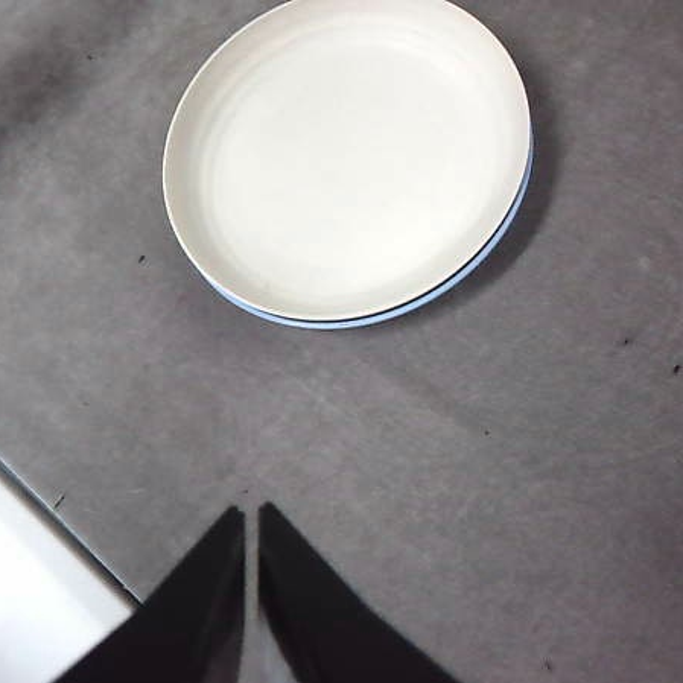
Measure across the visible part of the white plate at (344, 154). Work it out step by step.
Actual size ~ 20.9 cm
Opposite edges: (163, 165), (531, 165)
Size in the image = 531 - 163 = 368 px
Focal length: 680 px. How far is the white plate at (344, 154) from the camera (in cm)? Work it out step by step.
Depth = focal length * actual size / size in the image = 680 * 20.9 / 368 = 38.6 cm
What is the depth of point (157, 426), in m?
0.396
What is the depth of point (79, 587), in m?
0.375
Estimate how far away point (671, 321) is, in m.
0.327
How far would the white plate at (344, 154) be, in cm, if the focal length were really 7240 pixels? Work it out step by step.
Depth = focal length * actual size / size in the image = 7240 * 20.9 / 368 = 411.2 cm
